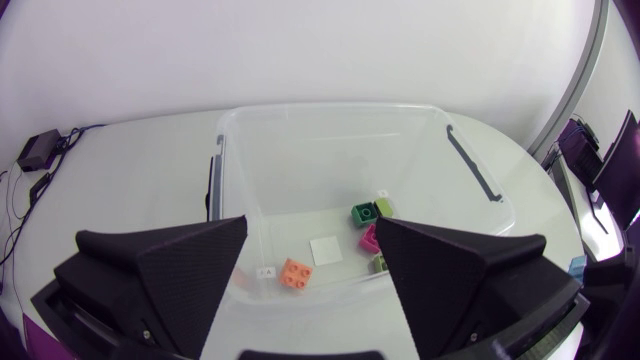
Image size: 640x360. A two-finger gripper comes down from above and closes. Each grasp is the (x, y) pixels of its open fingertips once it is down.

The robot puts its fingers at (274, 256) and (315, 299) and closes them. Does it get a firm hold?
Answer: No

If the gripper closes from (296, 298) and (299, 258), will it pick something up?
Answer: Yes

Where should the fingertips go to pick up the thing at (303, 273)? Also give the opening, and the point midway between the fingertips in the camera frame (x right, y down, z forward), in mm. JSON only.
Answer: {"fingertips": [[274, 270], [315, 285]], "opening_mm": 57, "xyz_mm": [-21, 150, 268]}

